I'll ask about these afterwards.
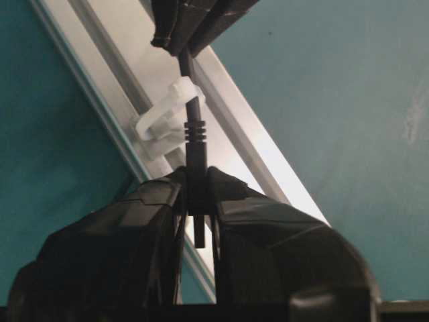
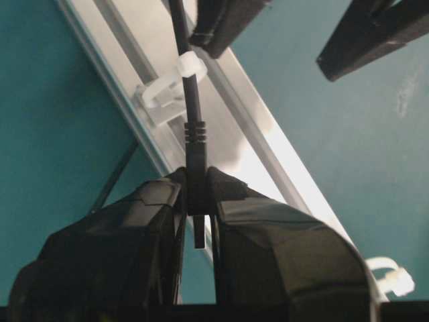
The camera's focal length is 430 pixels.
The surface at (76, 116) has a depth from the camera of 8.5in.
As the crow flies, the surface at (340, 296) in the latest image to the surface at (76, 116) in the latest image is 7.1in.
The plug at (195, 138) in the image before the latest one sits 6.3in from the camera.
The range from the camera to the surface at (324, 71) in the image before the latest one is 9.5in.
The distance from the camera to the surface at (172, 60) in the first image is 7.7in.
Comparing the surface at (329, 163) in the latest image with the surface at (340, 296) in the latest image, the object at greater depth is the surface at (329, 163) in the latest image.
